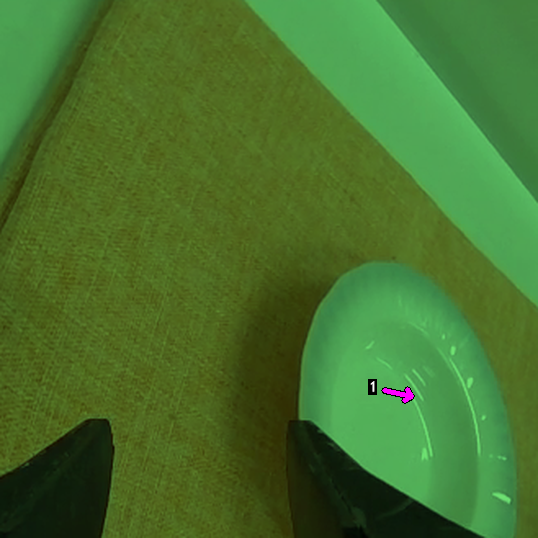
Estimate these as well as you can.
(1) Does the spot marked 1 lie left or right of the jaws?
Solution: For the spot marked 1, it's right.
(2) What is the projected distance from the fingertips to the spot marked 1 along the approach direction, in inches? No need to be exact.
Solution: Something like 5 inches.
